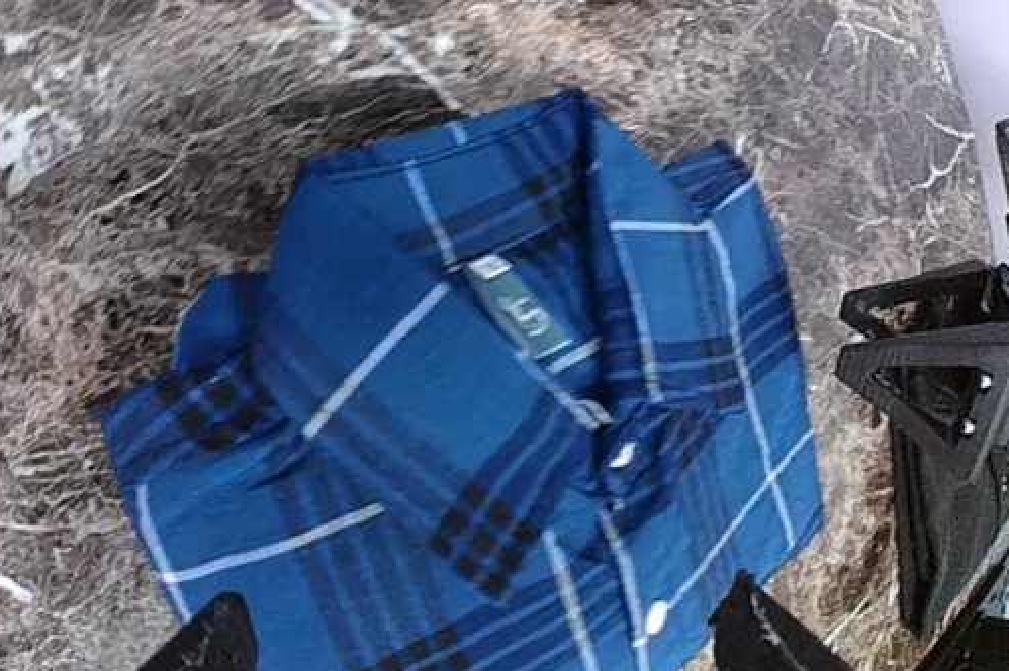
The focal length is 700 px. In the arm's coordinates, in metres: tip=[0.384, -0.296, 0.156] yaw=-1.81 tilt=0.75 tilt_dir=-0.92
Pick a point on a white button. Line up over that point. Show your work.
White button: at (658, 613)
Spot straight below the gripper: (310, 513)
Offset right in the image ≈ 0.121 m
Offset up in the image ≈ -0.053 m
Image right, in the arm's axes = (cos(yaw), sin(yaw)) = (cos(-1.81), sin(-1.81)) = (-0.237, -0.972)
Image up, in the arm's axes = (-sin(yaw), cos(yaw)) = (0.972, -0.237)
Move = offset right × image right + offset up × image up = 0.121 × (-0.237, -0.972) + (-0.053) × (0.972, -0.237) = (-0.080, -0.105) m
Goal = tip + move = (0.384, -0.296) + (-0.080, -0.105) = (0.304, -0.401) m
Distance to move = √((-0.080)² + (-0.105)²) = 0.132 m
Lined up already (within 0.02 m)? 0.132 ≥ 0.02, so no
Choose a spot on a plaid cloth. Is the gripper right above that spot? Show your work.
Plaid cloth: at (478, 540)
Spot straight below the gripper: (310, 513)
Offset right in the image ≈ 0.041 m
Offset up in the image ≈ -0.008 m
Image right, in the arm's axes = (cos(yaw), sin(yaw)) = (cos(-1.81), sin(-1.81)) = (-0.237, -0.972)
Image up, in the arm's axes = (-sin(yaw), cos(yaw)) = (0.972, -0.237)
Move = offset right × image right + offset up × image up = 0.041 × (-0.237, -0.972) + (-0.008) × (0.972, -0.237) = (-0.017, -0.038) m
Goal = tip + move = (0.384, -0.296) + (-0.017, -0.038) = (0.367, -0.334) m
Distance to move = √((-0.017)² + (-0.038)²) = 0.042 m
Lined up (within 0.02 m)? 0.042 ≥ 0.02, so no
